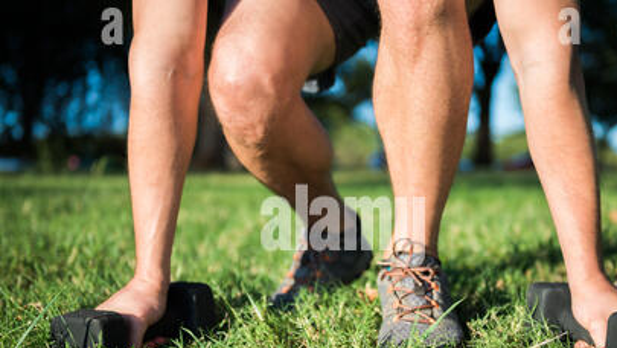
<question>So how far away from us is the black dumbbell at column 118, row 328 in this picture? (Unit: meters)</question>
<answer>0.844 meters</answer>
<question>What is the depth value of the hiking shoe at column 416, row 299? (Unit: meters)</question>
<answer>0.934 meters</answer>
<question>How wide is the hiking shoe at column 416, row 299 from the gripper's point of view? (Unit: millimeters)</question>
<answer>88 millimeters</answer>
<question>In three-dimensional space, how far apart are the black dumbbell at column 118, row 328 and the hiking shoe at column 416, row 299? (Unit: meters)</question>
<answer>0.365 meters</answer>
